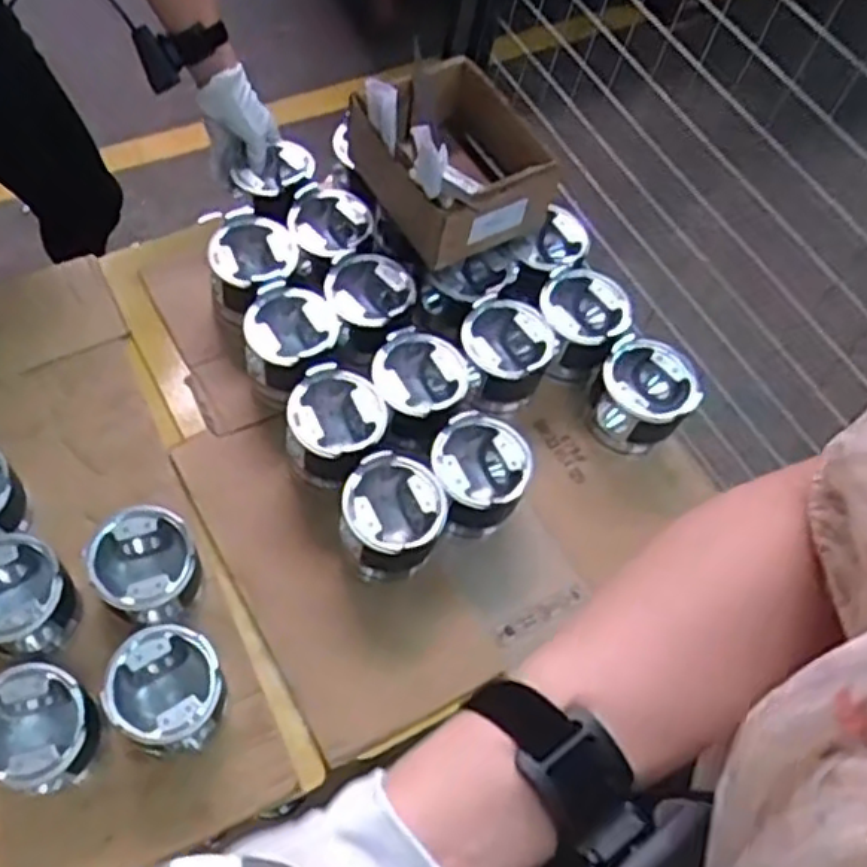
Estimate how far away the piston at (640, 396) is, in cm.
95.0
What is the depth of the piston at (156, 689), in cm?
79.2
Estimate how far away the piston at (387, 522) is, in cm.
87.8
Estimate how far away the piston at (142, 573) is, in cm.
83.9
